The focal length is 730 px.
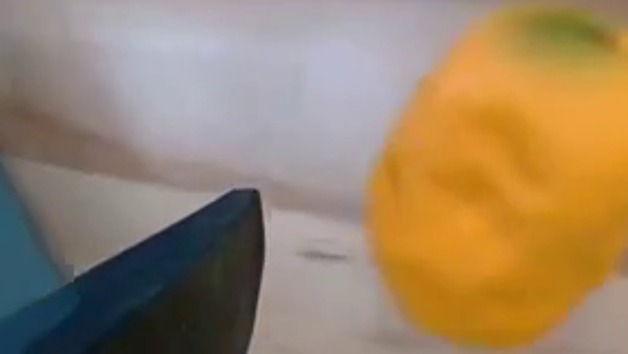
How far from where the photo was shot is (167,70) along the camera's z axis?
228mm

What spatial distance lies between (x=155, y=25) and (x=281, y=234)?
7.3 centimetres

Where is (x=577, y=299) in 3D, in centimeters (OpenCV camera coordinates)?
(5.1, 2.4, 13.7)

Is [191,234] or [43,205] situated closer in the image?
[191,234]

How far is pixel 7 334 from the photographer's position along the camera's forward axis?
0.07 meters

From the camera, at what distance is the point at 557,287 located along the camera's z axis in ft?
0.44

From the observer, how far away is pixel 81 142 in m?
0.26

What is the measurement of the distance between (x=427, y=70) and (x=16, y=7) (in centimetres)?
14.8

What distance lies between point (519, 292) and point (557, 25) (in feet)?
0.17

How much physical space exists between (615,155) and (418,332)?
0.10 m

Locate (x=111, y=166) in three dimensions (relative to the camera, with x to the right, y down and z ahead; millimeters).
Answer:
(-65, -4, 251)

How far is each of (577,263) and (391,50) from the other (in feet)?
0.26

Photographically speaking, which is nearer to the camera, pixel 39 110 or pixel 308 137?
pixel 308 137

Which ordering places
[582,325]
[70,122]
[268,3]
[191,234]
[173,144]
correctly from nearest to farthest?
[191,234]
[582,325]
[268,3]
[173,144]
[70,122]

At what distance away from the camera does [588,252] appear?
130 millimetres

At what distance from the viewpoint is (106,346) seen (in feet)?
0.22

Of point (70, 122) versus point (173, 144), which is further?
point (70, 122)

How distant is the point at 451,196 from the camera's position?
0.13 metres

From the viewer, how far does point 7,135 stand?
0.891 feet

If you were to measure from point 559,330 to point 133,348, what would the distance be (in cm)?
14.0

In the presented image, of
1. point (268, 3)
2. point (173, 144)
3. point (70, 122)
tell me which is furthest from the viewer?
point (70, 122)

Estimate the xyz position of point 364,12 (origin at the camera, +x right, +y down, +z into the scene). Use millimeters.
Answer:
(13, -43, 188)

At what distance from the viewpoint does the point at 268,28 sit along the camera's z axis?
205mm
